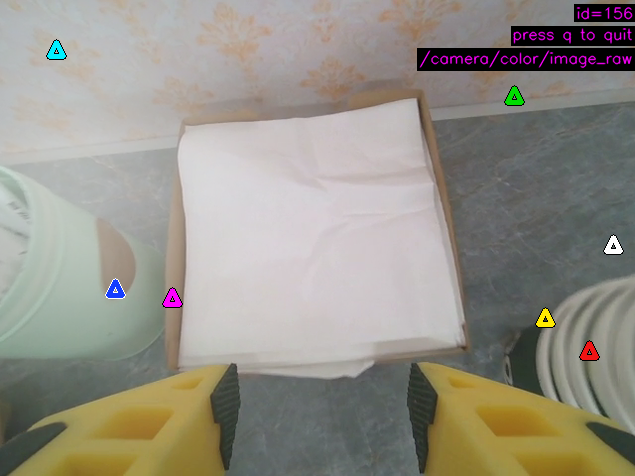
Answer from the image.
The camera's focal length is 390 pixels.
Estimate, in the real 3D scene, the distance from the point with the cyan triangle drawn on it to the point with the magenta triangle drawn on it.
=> Approximately 0.220 m
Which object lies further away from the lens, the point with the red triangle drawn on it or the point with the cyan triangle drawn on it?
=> The point with the cyan triangle drawn on it
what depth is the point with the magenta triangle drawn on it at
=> Approximately 0.287 m
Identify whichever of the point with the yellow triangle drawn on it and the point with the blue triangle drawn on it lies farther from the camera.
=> The point with the yellow triangle drawn on it
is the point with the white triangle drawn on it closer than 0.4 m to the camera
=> Yes
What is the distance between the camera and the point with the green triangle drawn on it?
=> Approximately 0.379 m
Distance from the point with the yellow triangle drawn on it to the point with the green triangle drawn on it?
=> Approximately 0.216 m
